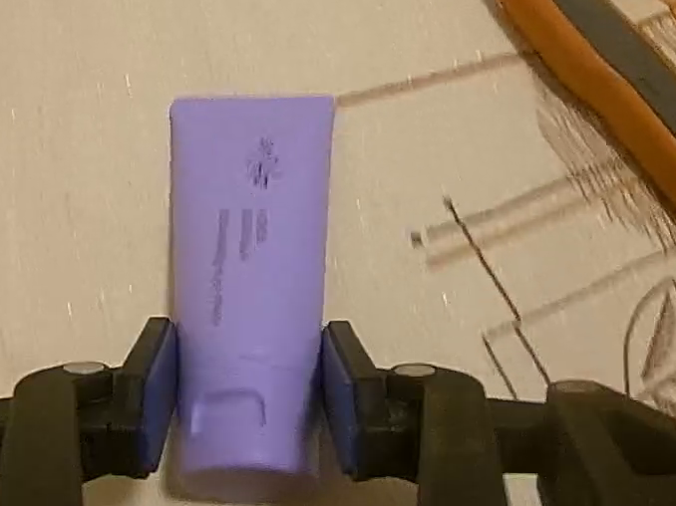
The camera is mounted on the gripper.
If the purple tube at <252, 242> and the knife at <641, 103> were both pushed rightward across the camera's view, which of the knife at <641, 103> or the purple tube at <252, 242> would be in the lead?

the knife

Using column numbers that increase to the right, is the column of the knife at <641, 103> the bigger number compared with the purple tube at <252, 242>?

yes

